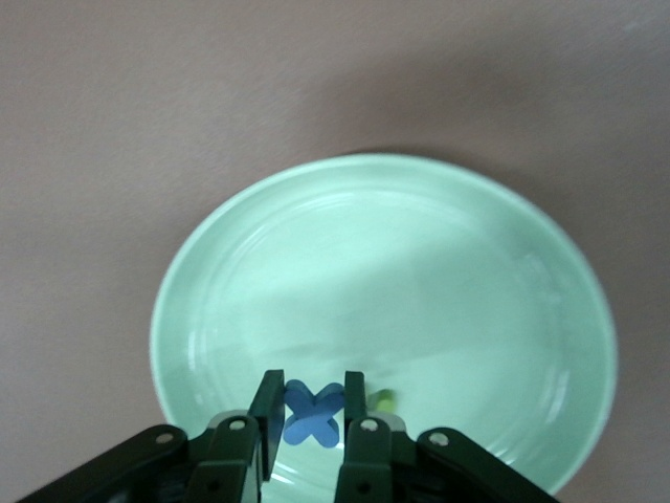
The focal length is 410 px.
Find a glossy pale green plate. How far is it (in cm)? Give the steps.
Position in the image: (403, 269)
Opposite edges: (167, 275), (615, 344)
Size in pixels = √((615 - 167)² + (344 - 275)²) = 453 px
Physical size ≈ 18.3 cm
Distance from the camera = focal length × physical size / size in pixels = 410 × 18.3 / 453 = 16.6 cm
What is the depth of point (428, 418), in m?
0.206
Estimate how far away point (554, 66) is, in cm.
15.5
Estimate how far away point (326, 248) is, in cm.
18.3
